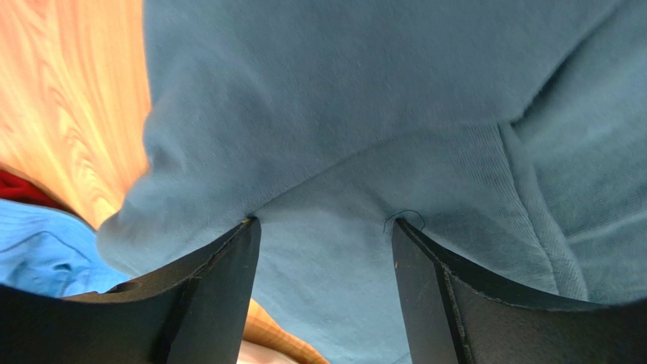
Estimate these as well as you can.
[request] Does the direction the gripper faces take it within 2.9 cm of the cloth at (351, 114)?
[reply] no
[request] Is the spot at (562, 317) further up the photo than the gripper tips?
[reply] no
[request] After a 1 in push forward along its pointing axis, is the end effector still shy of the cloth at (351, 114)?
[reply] no
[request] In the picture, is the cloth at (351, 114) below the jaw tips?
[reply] no
